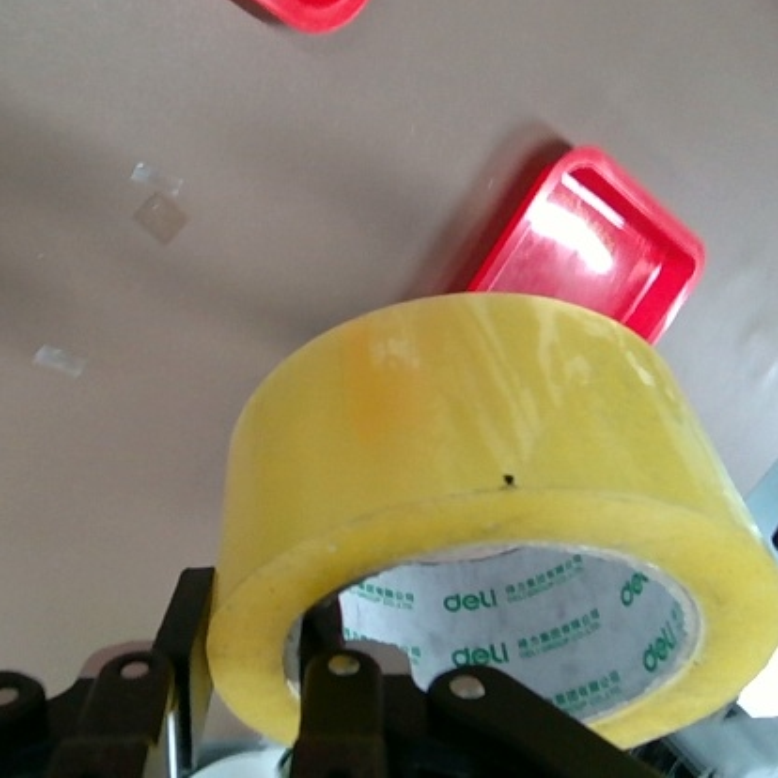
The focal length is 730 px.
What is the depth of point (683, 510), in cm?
10.9
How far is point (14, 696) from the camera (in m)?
0.109
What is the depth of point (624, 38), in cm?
56.1
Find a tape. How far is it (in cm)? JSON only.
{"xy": [483, 468], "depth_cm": 10.9}
